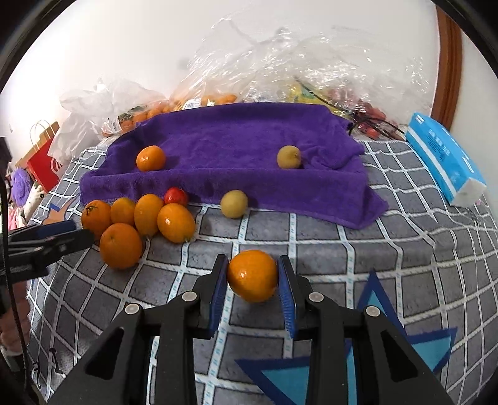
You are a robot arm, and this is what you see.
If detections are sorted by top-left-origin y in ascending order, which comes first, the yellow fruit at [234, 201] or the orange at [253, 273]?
the yellow fruit
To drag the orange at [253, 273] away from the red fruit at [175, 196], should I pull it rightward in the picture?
yes
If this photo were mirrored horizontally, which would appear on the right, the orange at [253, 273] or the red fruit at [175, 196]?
the red fruit
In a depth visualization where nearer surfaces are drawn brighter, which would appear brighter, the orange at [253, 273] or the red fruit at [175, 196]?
the orange
